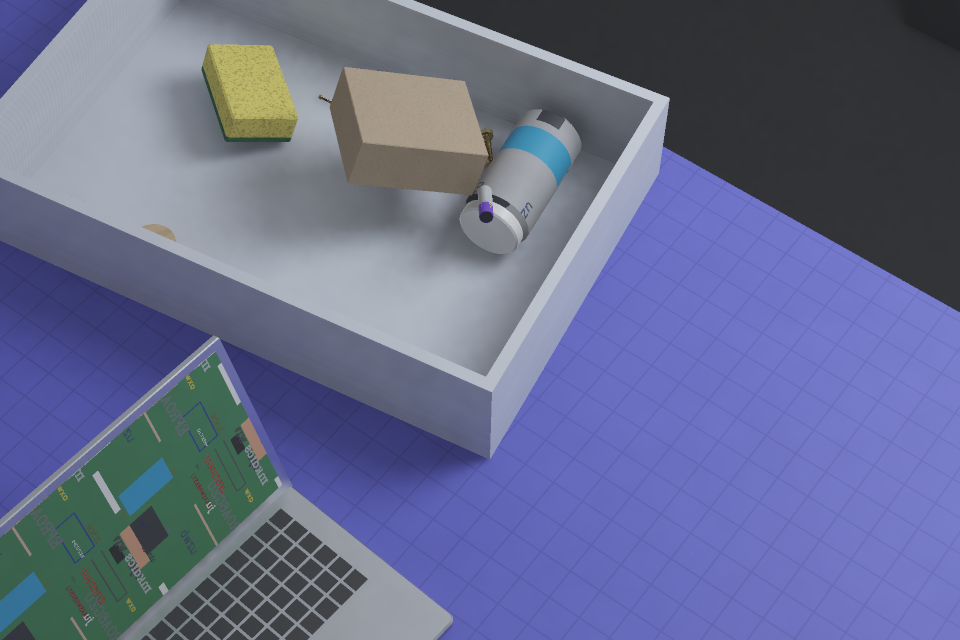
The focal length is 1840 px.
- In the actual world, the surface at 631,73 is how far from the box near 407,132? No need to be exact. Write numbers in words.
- One hundred thirty-five centimetres
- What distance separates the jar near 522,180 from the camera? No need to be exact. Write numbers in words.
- One hundred eighty-seven centimetres
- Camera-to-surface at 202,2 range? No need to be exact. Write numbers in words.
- Two hundred ten centimetres
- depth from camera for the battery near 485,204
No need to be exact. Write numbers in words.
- One hundred eighty-two centimetres
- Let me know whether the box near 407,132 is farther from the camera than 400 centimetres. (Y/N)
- N
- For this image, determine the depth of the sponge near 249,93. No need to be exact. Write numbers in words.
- One hundred ninety-five centimetres
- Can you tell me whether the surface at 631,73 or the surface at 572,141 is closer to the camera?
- The surface at 572,141
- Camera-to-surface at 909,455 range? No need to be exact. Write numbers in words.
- One hundred seventy-seven centimetres
